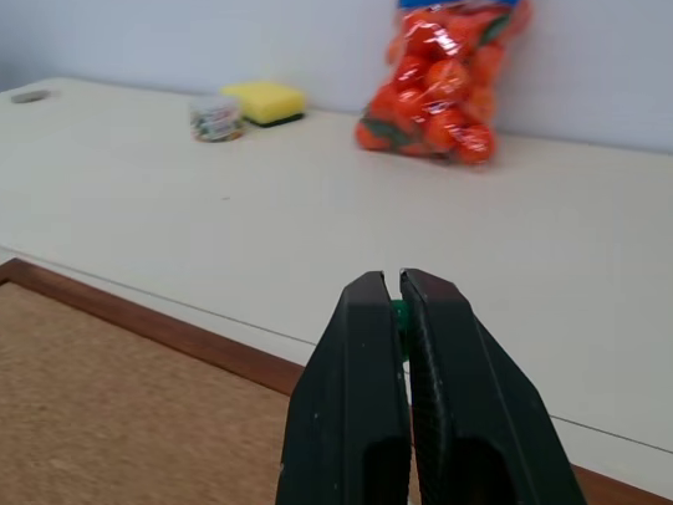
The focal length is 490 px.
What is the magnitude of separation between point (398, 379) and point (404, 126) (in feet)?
1.428

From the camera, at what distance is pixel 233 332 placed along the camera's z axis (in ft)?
0.895

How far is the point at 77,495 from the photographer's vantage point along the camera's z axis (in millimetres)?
183

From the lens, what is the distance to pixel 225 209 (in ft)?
1.331

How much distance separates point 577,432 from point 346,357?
0.191 m

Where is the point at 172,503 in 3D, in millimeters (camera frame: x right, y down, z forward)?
(-60, 92, 180)

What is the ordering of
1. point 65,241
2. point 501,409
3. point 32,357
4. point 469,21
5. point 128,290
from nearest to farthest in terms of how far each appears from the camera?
point 501,409 → point 32,357 → point 128,290 → point 65,241 → point 469,21

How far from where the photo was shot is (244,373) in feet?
0.765

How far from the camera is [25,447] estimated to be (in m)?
0.202

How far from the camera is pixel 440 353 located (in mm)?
70

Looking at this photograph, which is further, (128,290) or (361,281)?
(128,290)

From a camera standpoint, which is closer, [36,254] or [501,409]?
[501,409]

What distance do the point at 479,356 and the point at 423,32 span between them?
464mm

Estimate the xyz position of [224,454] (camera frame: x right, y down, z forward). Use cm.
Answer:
(-4.5, 8.1, 19.7)

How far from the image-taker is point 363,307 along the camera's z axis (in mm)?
78

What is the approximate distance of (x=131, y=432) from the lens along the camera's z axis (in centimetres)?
20.7

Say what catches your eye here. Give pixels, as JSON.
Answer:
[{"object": "green pushpin", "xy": [397, 311]}]

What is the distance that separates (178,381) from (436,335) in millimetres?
187
